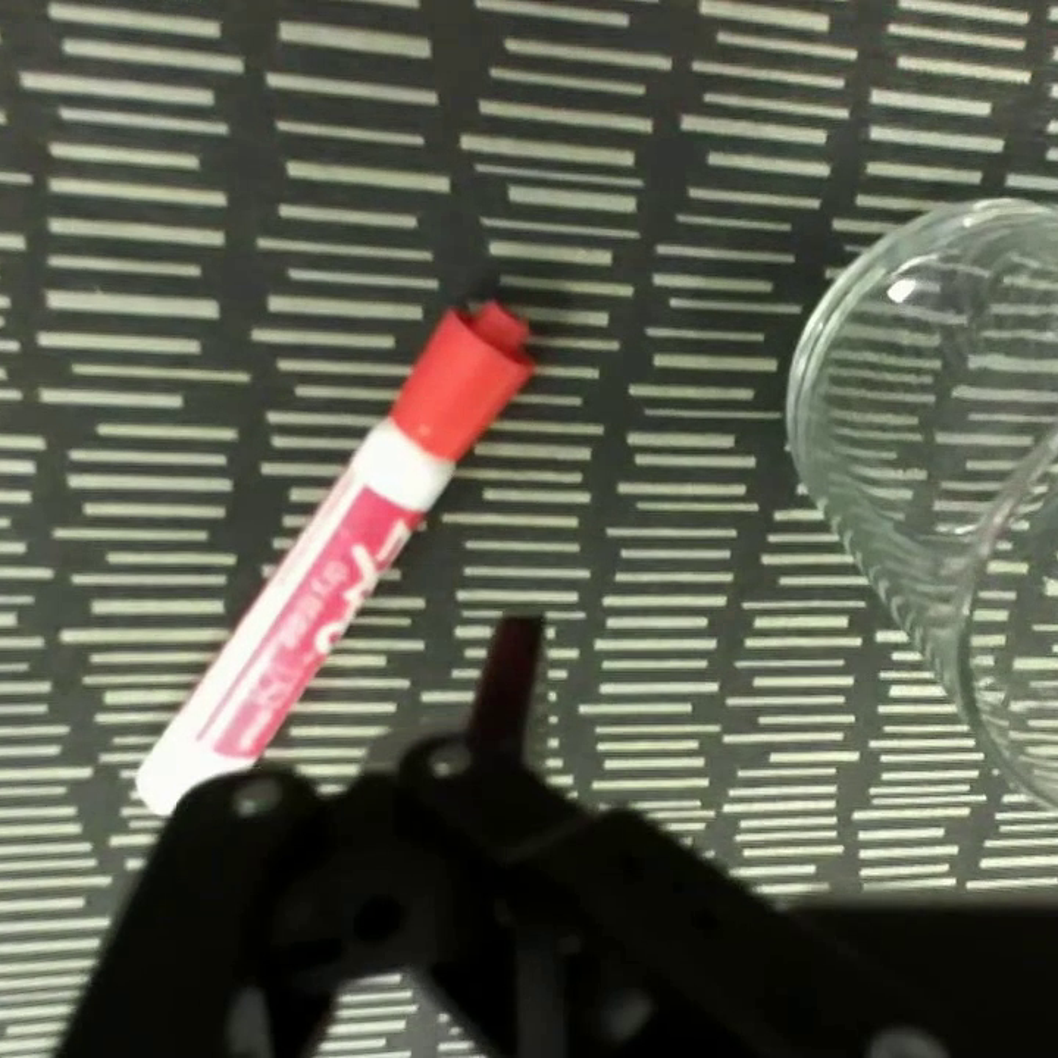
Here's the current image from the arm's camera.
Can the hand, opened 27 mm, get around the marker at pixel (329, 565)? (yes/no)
yes
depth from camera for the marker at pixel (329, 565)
20.0 cm
